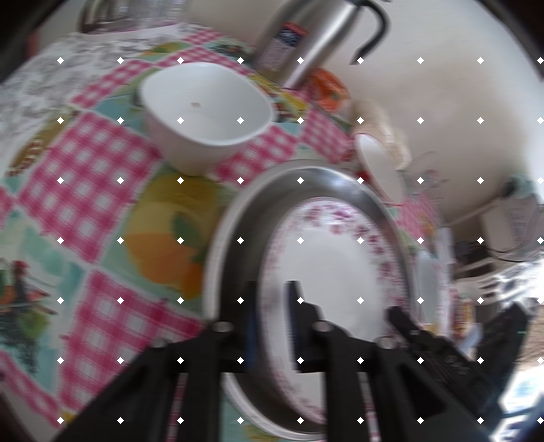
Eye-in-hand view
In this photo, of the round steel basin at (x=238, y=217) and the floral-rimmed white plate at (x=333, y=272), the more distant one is the floral-rimmed white plate.
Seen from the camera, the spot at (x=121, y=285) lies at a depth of 0.119 meters.
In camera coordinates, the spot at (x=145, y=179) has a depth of 0.150 meters.
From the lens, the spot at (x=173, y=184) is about 0.164 meters away.
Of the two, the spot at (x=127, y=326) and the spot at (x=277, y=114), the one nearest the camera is the spot at (x=127, y=326).
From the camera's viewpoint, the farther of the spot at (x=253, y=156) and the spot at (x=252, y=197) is the spot at (x=253, y=156).
